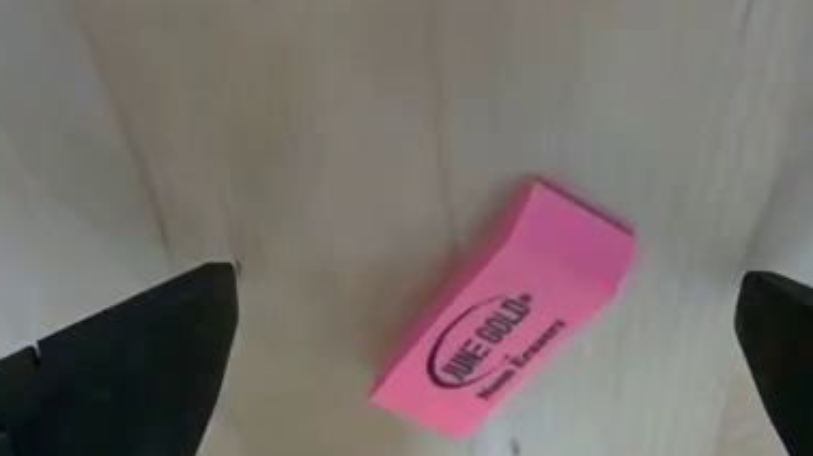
From the fingertips, the distance to the small pink eraser located at (x=500, y=334) comes to 6 millimetres.
